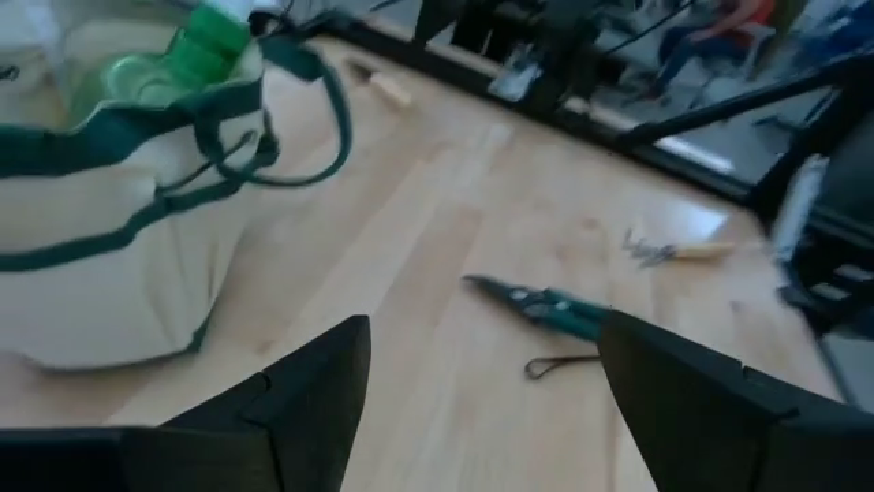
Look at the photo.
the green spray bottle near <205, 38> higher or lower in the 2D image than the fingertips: higher
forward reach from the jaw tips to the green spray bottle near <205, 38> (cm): 18
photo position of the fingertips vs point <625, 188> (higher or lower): lower
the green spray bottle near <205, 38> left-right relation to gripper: left
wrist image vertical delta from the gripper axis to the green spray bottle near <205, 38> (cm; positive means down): -8
